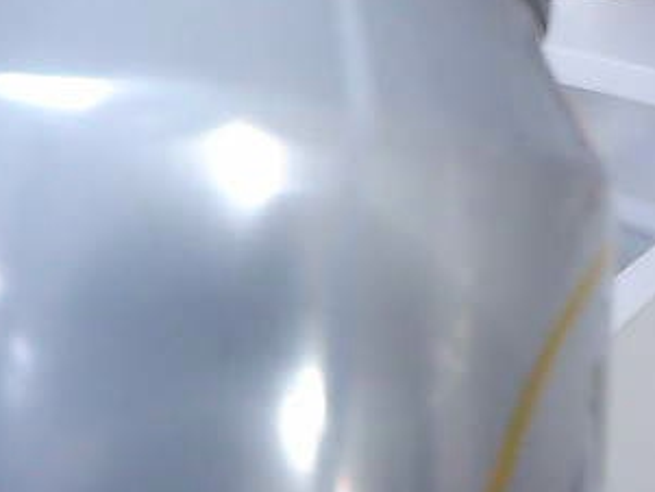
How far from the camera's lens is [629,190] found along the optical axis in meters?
0.510

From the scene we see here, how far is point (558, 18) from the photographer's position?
21.65 inches

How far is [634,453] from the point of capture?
1.464 feet

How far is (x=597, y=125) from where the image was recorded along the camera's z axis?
0.511 m

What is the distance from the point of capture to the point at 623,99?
19.45 inches

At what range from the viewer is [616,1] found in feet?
1.904

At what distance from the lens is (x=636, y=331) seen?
0.383m
